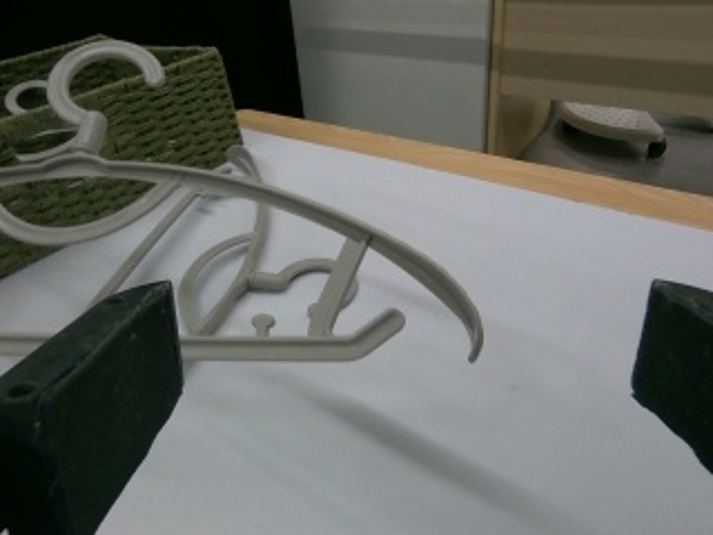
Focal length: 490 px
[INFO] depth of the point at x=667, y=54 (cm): 115.3
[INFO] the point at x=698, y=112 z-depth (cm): 118.1
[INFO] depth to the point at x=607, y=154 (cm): 169.9
